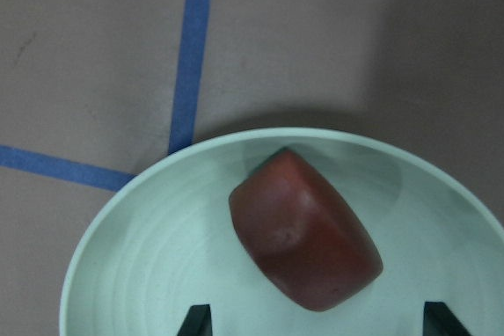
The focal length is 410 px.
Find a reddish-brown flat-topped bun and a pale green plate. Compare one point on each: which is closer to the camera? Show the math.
Reddish-brown flat-topped bun: pixel (297, 229), depth ~ 14.0 cm
Pale green plate: pixel (161, 252), depth ~ 18.5 cm
Comparison: 14.0 < 18.5
Closer to the camera: reddish-brown flat-topped bun
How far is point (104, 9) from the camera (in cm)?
16.3
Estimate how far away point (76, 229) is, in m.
0.191
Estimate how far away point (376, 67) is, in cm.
16.4
